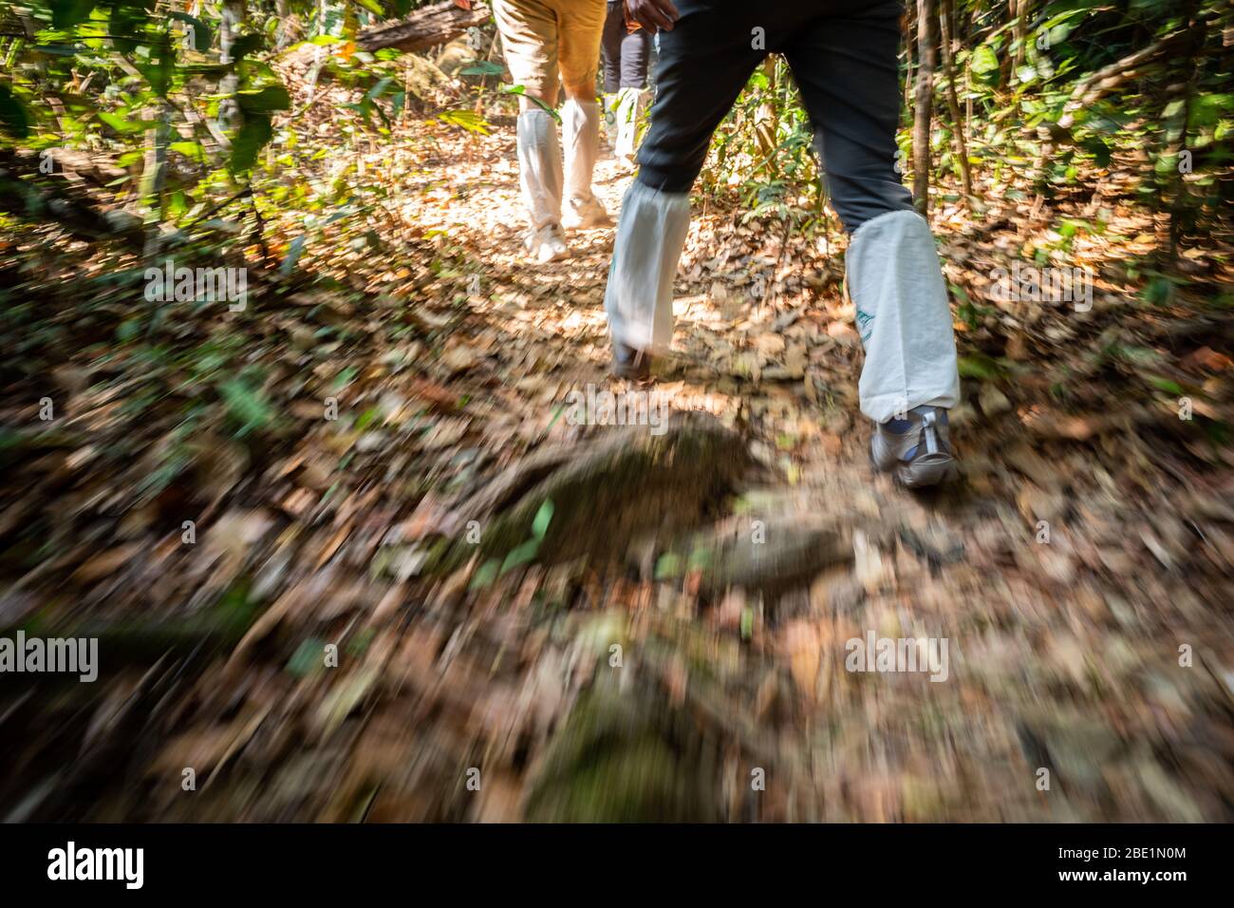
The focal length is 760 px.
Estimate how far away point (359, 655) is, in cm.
86.2
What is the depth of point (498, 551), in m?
1.001
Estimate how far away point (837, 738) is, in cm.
79.4
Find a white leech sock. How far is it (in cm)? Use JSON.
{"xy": [902, 316], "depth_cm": 108.5}
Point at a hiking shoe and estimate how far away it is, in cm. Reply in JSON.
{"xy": [914, 448], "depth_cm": 107.7}
